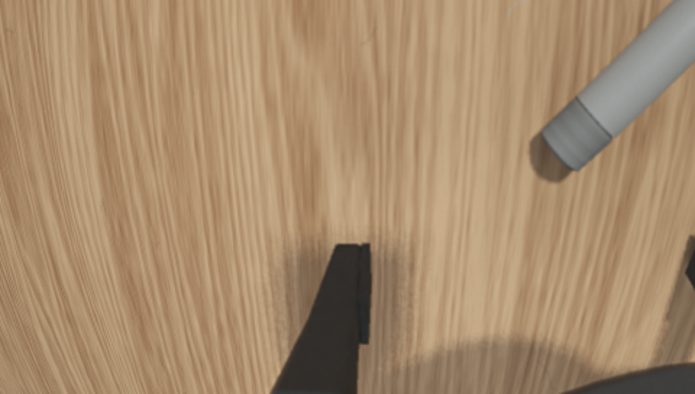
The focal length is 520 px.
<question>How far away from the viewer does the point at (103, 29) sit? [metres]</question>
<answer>Approximately 0.146 m.</answer>
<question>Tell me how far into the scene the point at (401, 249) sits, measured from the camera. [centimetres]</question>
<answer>Approximately 14.5 cm.</answer>
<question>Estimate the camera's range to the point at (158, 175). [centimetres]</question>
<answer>16.1 cm or so.</answer>
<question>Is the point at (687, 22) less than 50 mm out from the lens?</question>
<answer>No.</answer>
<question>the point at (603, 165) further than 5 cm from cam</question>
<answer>Yes.</answer>
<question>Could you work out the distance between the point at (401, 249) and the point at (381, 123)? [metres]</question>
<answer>About 0.037 m.</answer>
